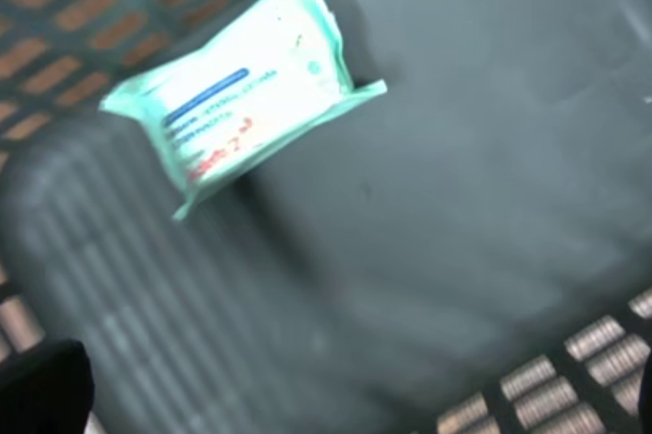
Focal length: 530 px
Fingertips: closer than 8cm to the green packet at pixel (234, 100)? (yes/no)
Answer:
no
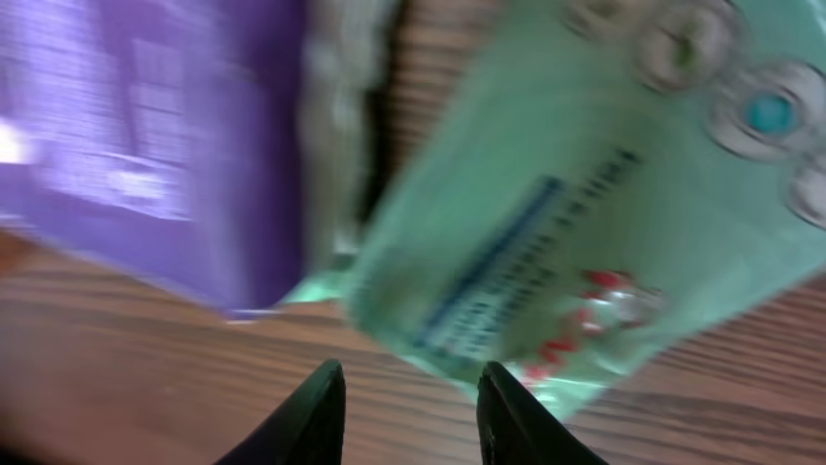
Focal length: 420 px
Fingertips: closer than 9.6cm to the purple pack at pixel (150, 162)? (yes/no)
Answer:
yes
